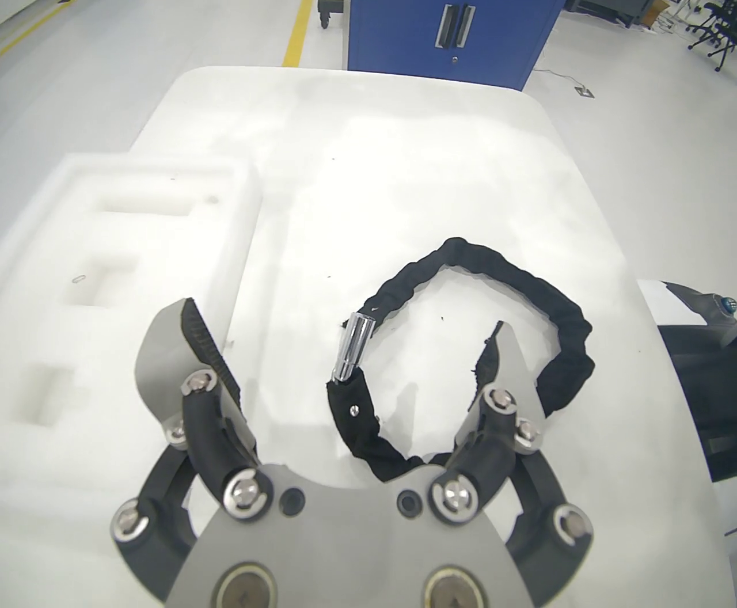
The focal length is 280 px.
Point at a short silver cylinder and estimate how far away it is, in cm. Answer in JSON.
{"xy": [359, 328], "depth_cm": 19.0}
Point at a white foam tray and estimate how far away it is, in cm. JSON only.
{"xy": [118, 237], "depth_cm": 23.1}
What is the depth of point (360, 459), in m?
0.194
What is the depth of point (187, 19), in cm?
184.8
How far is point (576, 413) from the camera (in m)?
0.216
